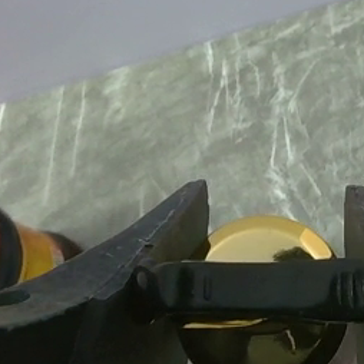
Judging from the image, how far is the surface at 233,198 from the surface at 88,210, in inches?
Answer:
11.5 inches.
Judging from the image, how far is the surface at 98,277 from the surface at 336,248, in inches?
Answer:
1.5 inches.
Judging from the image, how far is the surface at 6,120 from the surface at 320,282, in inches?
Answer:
15.7 inches.
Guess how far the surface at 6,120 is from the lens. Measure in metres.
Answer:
0.449 metres.
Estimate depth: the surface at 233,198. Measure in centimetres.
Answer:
13.0 centimetres.
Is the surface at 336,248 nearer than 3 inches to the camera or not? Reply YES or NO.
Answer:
NO.
